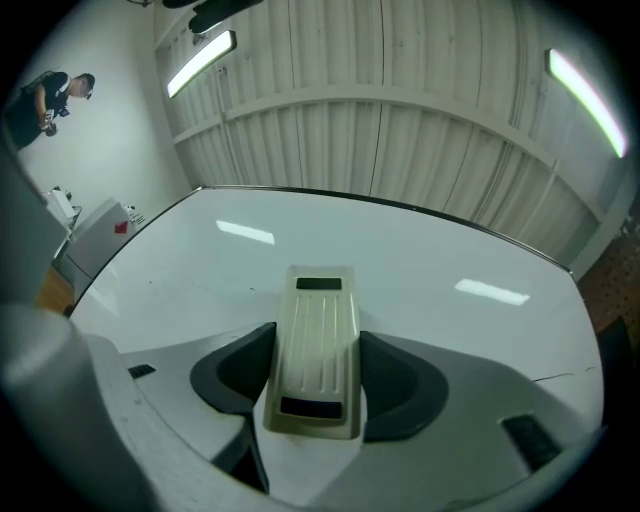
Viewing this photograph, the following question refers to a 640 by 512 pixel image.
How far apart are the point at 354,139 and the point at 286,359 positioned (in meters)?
1.386

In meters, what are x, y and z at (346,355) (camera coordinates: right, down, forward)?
(0.015, 0.058, 0.077)

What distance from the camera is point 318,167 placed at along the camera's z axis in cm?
127.6

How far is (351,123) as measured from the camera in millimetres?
931

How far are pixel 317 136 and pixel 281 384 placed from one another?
1488 millimetres

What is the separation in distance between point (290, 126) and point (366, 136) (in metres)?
0.675

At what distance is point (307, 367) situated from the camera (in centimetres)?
7.4

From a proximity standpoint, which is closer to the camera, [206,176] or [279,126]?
[279,126]

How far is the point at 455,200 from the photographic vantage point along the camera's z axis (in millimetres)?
979

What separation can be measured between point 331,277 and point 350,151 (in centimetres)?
133.7

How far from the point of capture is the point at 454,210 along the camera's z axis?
1.035 metres

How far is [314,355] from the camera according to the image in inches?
3.06

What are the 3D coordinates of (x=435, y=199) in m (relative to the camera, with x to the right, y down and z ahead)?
(0.977, -0.478, 1.061)

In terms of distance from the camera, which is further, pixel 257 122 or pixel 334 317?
pixel 257 122

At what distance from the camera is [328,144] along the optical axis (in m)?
1.107

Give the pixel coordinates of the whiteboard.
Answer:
(451, 261)

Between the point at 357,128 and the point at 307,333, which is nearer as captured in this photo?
the point at 307,333

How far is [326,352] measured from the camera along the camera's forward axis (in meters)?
0.078
